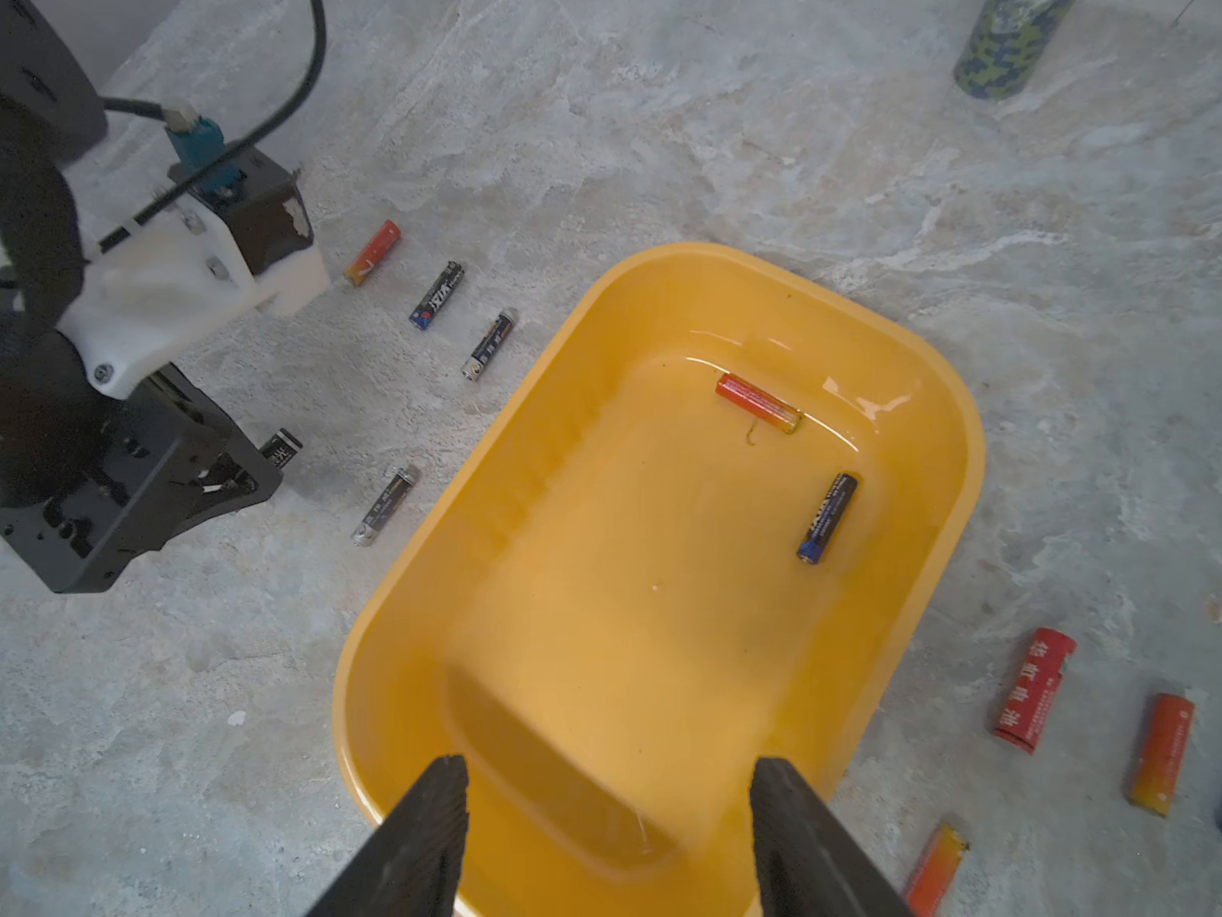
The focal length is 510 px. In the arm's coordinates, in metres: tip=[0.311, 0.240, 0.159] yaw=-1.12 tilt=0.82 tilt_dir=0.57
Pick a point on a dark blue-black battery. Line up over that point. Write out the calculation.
Dark blue-black battery: pixel (828, 517)
Where the gripper would land: (651, 725)
Gap right in the image: about 0.084 m
Gap up in the image: about 0.085 m
Image right, in the arm's axes = (cos(yaw), sin(yaw)) = (cos(-1.12), sin(-1.12)) = (0.436, -0.900)
Image up, in the arm's axes = (-sin(yaw), cos(yaw)) = (0.900, 0.436)
Move = gap right * image right + gap up * image up = 0.084 * (0.436, -0.900) + 0.085 * (0.900, 0.436) = (0.113, -0.039) m
New position = tip + move = (0.311, 0.240) + (0.113, -0.039) = (0.424, 0.201) m
Length of the move = sqrt(0.113^2 + (-0.039)^2) = 0.120 m
Lined up before the move (within 0.02 m)? 0.120 >= 0.02, so no
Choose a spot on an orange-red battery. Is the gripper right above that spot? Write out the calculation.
Orange-red battery: pixel (759, 403)
Where the gripper would land: (651, 725)
Gap right in the image: about 0.058 m
Gap up in the image: about 0.140 m
Image right, in the arm's axes = (cos(yaw), sin(yaw)) = (cos(-1.12), sin(-1.12)) = (0.436, -0.900)
Image up, in the arm's axes = (-sin(yaw), cos(yaw)) = (0.900, 0.436)
Move = gap right * image right + gap up * image up = 0.058 * (0.436, -0.900) + 0.140 * (0.900, 0.436) = (0.151, 0.009) m
New position = tip + move = (0.311, 0.240) + (0.151, 0.009) = (0.462, 0.249) m
Length of the move = sqrt(0.151^2 + 0.009^2) = 0.151 m
Lined up (within 0.02 m)? 0.151 >= 0.02, so no
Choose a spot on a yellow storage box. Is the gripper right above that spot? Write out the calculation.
Yellow storage box: pixel (961, 444)
Where the gripper would land: (651, 725)
Gap right in the image: about 0.119 m
Gap up in the image: about 0.095 m
Image right, in the arm's axes = (cos(yaw), sin(yaw)) = (cos(-1.12), sin(-1.12)) = (0.436, -0.900)
Image up, in the arm's axes = (-sin(yaw), cos(yaw)) = (0.900, 0.436)
Move = gap right * image right + gap up * image up = 0.119 * (0.436, -0.900) + 0.095 * (0.900, 0.436) = (0.137, -0.066) m
New position = tip + move = (0.311, 0.240) + (0.137, -0.066) = (0.448, 0.174) m
Length of the move = sqrt(0.137^2 + (-0.066)^2) = 0.152 m
Lined up (within 0.02 m)? 0.152 >= 0.02, so no
